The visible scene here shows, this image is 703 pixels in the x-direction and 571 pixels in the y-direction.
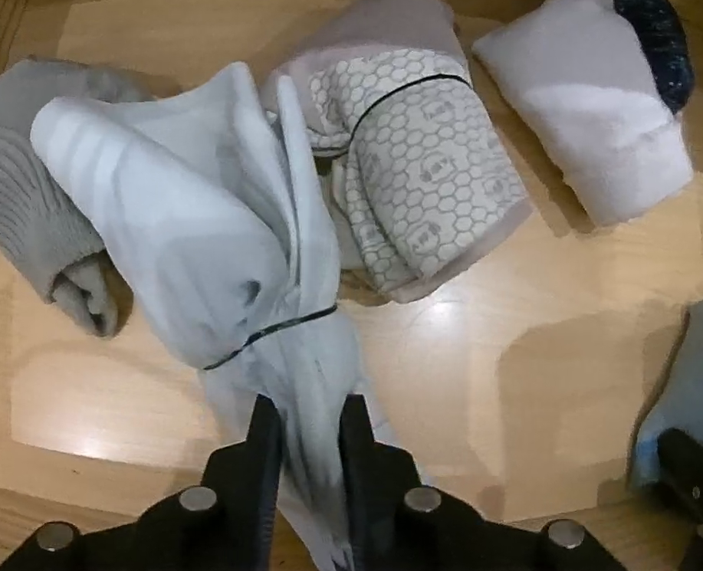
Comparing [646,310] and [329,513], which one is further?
[646,310]

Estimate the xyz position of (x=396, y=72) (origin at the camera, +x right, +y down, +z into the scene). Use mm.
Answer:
(15, -67, 138)

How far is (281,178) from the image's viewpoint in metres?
0.120

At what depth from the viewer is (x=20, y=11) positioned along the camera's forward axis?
0.519 feet

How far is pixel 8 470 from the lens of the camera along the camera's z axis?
0.154m

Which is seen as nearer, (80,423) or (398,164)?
(398,164)

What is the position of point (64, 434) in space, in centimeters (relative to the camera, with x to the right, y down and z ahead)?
(-11.5, 6.1, 15.9)

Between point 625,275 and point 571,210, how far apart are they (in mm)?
42

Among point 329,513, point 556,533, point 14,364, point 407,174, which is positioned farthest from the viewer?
point 14,364

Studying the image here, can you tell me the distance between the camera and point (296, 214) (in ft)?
0.392

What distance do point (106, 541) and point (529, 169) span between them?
0.639 feet

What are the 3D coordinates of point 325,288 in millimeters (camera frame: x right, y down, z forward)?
(-7, 1, 122)

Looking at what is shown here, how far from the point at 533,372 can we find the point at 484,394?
0.024 m

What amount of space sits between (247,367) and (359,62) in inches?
3.93

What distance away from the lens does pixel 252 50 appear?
0.176 metres

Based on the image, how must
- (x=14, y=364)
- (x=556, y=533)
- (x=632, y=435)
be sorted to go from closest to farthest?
(x=556, y=533) < (x=14, y=364) < (x=632, y=435)

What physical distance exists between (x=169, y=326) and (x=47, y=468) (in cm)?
10.8

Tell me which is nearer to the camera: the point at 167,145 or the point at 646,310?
the point at 167,145

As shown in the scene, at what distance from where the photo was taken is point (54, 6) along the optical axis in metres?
0.164

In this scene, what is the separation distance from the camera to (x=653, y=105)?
0.145 metres

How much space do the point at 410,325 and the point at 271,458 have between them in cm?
9.3

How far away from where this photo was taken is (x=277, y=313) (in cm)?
11.9

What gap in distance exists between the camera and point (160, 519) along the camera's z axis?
2.72 inches
